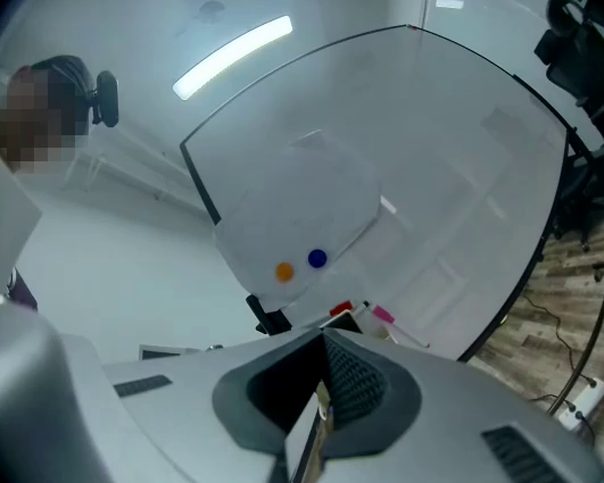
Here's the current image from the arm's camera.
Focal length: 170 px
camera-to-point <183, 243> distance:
2173 millimetres
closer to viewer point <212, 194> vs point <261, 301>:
point <261, 301>
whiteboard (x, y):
<410, 158>
